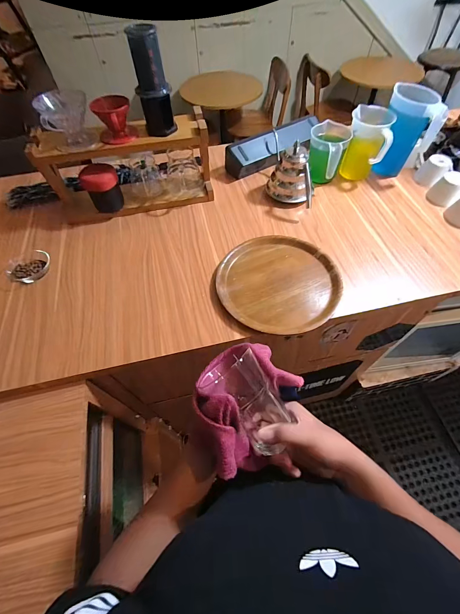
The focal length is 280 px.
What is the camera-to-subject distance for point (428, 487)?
1241mm

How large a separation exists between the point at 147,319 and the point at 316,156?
2.239ft

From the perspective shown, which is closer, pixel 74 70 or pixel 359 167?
pixel 359 167

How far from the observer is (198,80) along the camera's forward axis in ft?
6.591

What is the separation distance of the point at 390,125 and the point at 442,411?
134.2cm

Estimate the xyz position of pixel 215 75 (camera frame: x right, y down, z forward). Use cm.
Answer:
(-10.7, -170.2, 203.9)

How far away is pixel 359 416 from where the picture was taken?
4.461 ft

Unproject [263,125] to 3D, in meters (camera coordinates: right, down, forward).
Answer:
(0.277, -1.513, 2.316)

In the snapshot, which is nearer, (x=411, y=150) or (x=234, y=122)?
(x=411, y=150)

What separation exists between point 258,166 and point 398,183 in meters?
0.444

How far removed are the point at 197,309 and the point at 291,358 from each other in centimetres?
31.4

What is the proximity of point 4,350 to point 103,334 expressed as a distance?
21.3 cm

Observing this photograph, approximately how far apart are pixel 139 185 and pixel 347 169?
2.144ft

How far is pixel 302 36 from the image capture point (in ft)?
6.511

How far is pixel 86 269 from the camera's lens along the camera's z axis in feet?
2.349

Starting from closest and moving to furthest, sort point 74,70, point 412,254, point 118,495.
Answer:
point 412,254 → point 118,495 → point 74,70

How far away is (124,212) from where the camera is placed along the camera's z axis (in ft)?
2.682

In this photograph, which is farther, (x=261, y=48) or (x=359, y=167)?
(x=261, y=48)

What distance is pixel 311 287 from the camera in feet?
2.179

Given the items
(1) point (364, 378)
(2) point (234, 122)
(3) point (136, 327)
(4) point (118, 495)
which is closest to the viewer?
(3) point (136, 327)

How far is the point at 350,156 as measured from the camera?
849mm

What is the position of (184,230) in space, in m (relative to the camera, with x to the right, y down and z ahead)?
(-0.129, -0.217, 0.788)

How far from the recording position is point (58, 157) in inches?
26.62
